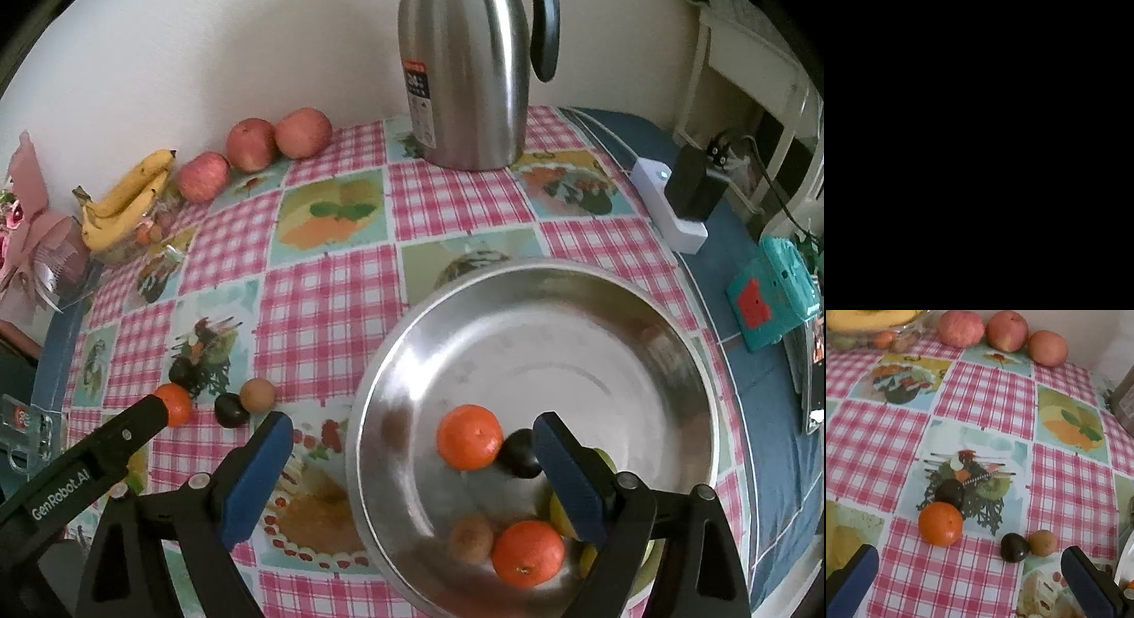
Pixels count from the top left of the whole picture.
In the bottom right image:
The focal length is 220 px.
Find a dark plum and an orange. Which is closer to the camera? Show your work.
Dark plum: pixel (950, 493), depth ≈ 18.8 cm
Orange: pixel (940, 523), depth ≈ 16.5 cm
Depths: 16.5 < 18.8
Answer: orange
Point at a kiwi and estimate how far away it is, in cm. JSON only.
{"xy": [1042, 543], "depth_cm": 17.6}
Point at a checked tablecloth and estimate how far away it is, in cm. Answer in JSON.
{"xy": [981, 398], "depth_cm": 26.6}
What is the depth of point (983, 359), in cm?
31.4
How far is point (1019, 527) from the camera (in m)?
0.202
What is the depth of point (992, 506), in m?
0.208
